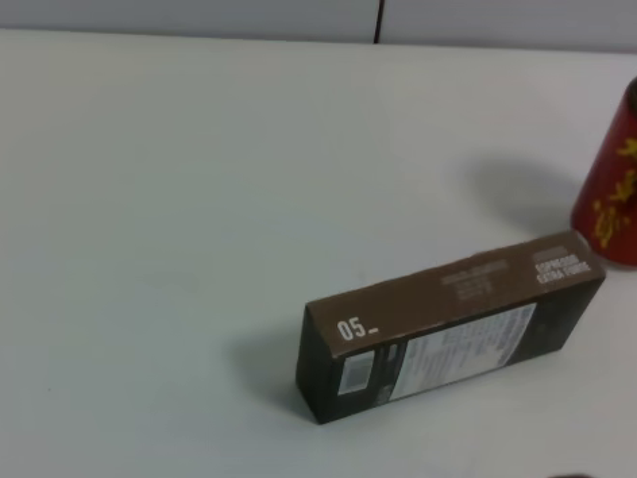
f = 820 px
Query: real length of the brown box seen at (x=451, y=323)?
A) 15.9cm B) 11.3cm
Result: A
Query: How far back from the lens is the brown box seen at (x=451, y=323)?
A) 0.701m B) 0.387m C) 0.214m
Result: B
